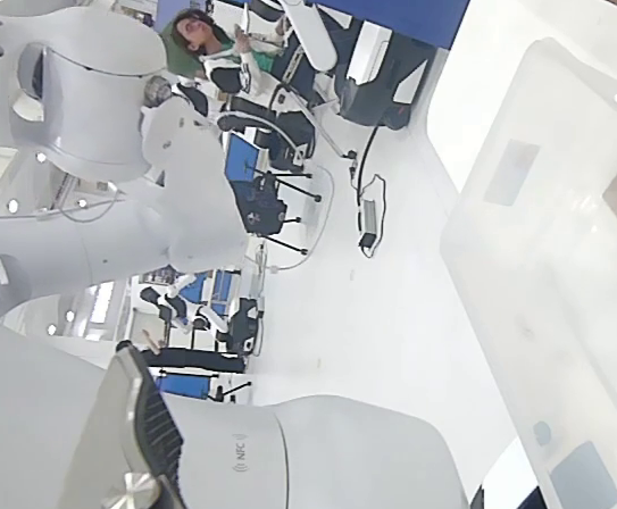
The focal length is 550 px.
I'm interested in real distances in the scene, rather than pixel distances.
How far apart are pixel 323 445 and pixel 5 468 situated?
0.829ft

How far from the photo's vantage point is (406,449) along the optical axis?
1.742 feet

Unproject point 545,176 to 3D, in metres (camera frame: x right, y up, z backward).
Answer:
(0.212, 0.071, -0.459)

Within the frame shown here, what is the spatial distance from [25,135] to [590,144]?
1.403 ft

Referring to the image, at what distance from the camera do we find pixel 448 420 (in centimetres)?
181.8

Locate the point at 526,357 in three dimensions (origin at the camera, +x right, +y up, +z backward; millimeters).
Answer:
(193, -86, -442)

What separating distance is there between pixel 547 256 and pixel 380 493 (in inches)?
10.56

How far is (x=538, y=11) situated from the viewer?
0.554 meters

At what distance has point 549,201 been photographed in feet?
1.546

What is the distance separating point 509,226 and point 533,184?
1.73 inches

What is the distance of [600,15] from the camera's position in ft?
1.509

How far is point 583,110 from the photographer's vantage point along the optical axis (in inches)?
16.92

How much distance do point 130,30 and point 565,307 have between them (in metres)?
0.388

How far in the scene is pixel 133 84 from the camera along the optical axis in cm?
39.1

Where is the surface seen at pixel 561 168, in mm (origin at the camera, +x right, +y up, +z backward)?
(225, 78, -455)

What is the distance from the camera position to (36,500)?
0.378m

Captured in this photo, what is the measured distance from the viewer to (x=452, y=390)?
183.6 centimetres
